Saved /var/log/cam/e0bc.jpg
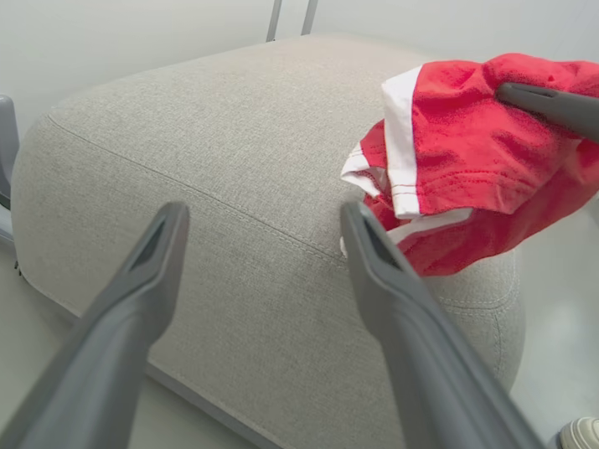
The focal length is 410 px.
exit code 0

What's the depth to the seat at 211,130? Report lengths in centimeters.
41.5
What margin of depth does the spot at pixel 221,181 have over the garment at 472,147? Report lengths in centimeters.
16.6
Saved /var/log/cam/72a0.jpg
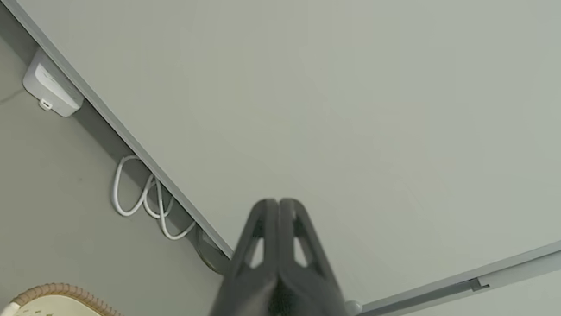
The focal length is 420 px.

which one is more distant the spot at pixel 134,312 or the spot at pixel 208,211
spot at pixel 208,211
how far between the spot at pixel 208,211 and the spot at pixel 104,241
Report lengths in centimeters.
20.1
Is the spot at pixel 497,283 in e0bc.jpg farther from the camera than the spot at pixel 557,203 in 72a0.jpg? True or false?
False.
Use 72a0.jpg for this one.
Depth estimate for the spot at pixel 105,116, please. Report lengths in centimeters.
73.5
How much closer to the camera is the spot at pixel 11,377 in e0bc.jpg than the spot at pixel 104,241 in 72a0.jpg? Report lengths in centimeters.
16.9
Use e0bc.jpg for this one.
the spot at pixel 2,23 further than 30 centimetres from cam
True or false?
True.
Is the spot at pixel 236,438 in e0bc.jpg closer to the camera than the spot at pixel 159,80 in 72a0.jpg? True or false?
True.
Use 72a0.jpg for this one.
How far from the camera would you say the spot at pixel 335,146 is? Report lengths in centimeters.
72.3
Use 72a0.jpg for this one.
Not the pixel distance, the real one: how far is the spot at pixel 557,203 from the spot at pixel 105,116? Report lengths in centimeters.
81.6
